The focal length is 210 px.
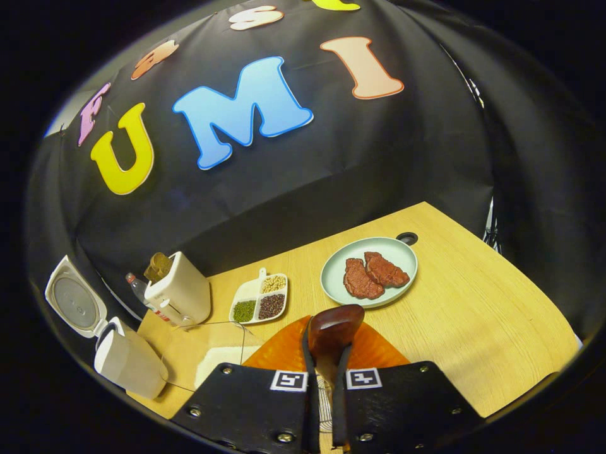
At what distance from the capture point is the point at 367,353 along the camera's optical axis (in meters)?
0.081

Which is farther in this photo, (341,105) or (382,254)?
(341,105)

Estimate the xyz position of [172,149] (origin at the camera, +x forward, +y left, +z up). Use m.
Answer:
(0.446, 0.375, 0.246)

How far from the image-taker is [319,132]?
1.482 feet

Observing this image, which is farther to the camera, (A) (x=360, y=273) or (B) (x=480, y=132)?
(B) (x=480, y=132)

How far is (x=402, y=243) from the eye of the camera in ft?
1.131

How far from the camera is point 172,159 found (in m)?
0.457

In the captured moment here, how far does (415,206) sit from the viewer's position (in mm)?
486

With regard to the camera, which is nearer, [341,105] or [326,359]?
[326,359]

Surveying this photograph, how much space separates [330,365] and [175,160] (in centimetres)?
60.8

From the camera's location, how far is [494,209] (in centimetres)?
46.2

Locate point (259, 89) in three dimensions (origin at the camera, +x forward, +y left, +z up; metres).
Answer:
(0.401, 0.124, 0.404)

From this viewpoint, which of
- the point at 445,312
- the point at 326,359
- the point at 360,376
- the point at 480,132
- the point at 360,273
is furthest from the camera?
the point at 480,132

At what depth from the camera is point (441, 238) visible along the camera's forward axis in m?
0.330

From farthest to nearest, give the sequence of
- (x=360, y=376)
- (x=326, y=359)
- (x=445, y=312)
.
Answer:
(x=445, y=312) > (x=326, y=359) > (x=360, y=376)

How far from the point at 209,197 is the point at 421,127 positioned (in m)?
0.624

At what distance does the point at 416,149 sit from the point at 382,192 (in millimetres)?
176

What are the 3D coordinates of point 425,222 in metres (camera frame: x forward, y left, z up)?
(0.400, -0.278, 0.014)

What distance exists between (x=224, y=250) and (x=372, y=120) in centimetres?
58.1

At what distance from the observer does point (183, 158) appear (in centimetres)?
46.0

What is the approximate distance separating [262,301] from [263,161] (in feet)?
1.225

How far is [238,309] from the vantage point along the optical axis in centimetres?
40.6

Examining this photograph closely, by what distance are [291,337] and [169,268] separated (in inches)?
18.16
